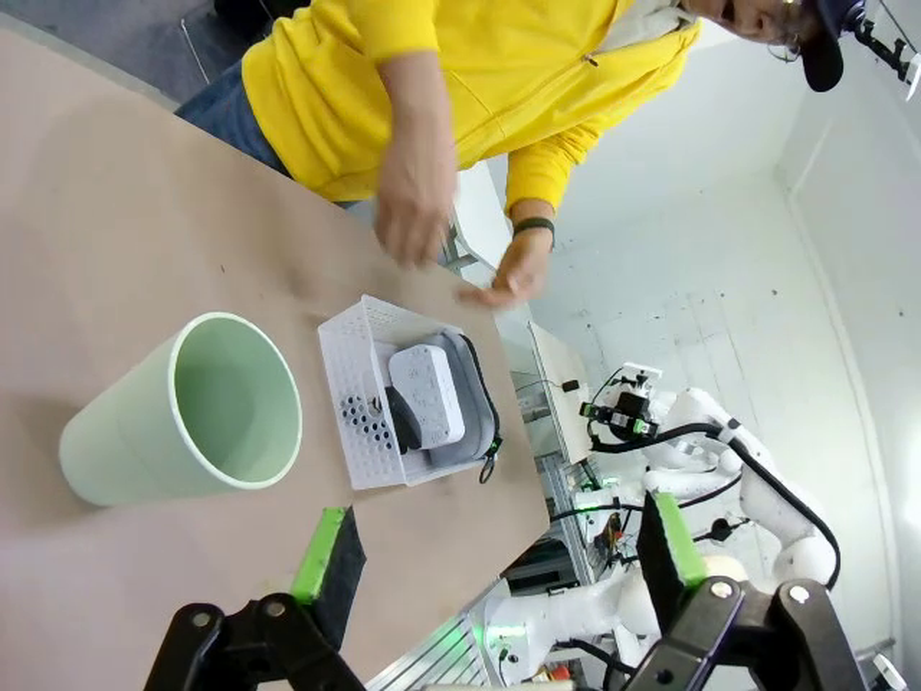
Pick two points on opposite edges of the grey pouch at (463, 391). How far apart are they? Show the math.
Real size ≈ 18.0 cm
Opposite edges: (462, 334), (465, 460)
Size in pixels = √((465 − 462)² + (460 − 334)²) = 126 px
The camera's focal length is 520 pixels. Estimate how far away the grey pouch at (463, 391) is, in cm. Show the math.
Depth = focal length × real size / size in pixels = 520 × 18.0 / 126 = 74.3 cm
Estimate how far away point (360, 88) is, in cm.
63.2
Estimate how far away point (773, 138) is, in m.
2.75
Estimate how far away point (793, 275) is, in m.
3.12
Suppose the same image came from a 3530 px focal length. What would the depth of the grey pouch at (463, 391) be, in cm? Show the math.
Depth = focal length × real size / size in pixels = 3530 × 18.0 / 126 = 504.3 cm
